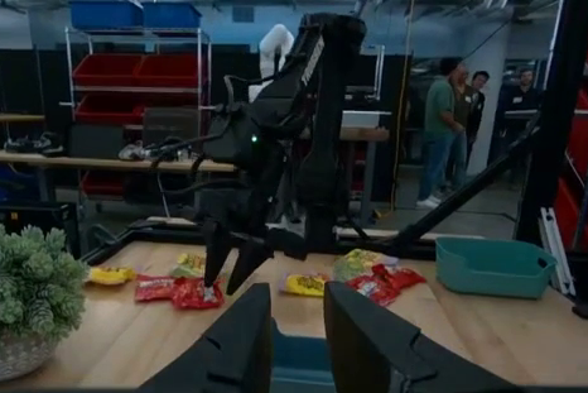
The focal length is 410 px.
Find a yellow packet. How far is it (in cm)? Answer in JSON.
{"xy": [109, 277], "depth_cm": 58.2}
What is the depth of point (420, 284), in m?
0.626
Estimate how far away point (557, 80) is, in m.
0.636
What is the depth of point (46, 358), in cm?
39.3
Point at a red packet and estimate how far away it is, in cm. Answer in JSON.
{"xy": [193, 297], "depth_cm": 55.8}
